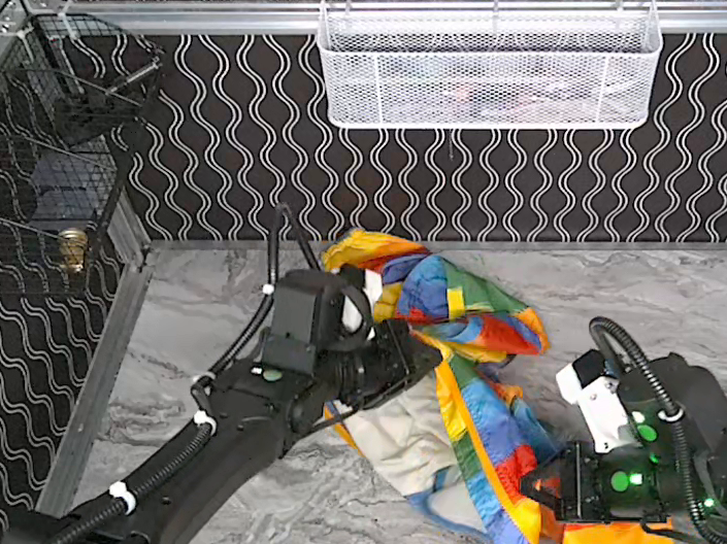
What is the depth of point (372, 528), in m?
0.928
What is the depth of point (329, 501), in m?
0.951
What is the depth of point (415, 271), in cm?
105.8
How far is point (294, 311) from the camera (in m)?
0.672
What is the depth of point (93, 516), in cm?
47.7
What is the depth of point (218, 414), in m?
0.588
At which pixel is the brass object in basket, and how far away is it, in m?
(72, 238), 0.824 m
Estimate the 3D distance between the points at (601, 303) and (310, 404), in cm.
61.4
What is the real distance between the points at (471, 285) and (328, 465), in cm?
30.2
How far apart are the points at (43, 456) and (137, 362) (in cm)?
16.9
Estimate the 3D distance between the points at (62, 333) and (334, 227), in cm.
42.8
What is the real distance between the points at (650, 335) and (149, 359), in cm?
71.6
